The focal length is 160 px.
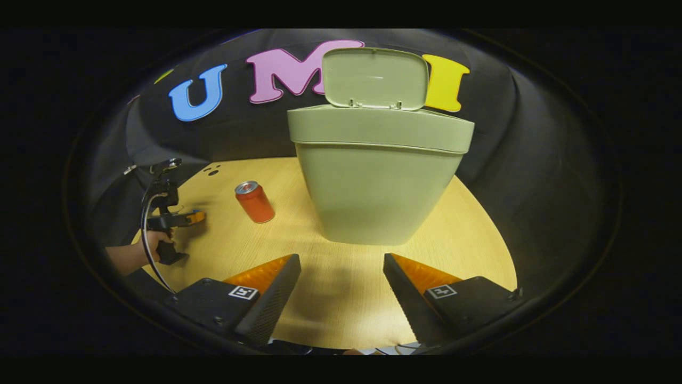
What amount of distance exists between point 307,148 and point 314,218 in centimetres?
22.8

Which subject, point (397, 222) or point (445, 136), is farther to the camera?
point (397, 222)

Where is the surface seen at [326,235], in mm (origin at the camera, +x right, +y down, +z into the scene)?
(-27, 64, 292)

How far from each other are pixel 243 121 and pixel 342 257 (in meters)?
0.648

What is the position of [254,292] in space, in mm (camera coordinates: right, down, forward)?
(-50, 57, 68)

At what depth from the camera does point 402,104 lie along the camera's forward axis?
9.18 inches

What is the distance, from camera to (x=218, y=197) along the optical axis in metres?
0.432

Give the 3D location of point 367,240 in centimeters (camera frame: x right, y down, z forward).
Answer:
(4.7, 7.1, 28.0)

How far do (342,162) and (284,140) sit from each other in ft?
1.690

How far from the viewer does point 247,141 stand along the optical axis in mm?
553

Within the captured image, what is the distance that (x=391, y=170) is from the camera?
161 mm

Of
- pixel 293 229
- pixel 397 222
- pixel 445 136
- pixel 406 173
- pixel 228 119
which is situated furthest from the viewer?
pixel 228 119

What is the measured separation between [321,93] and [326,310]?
1.980ft

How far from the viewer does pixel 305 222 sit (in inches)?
13.66

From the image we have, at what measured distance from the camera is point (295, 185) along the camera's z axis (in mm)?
470

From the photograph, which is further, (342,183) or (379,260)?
(379,260)

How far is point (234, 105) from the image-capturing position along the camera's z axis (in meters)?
0.382

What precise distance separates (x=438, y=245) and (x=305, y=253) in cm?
27.3

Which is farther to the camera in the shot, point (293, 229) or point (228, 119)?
point (228, 119)

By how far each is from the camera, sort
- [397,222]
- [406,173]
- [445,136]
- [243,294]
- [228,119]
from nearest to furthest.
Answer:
[243,294], [445,136], [406,173], [397,222], [228,119]

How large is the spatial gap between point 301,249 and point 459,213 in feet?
1.367

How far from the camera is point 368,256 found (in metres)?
0.277

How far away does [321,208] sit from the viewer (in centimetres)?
22.8
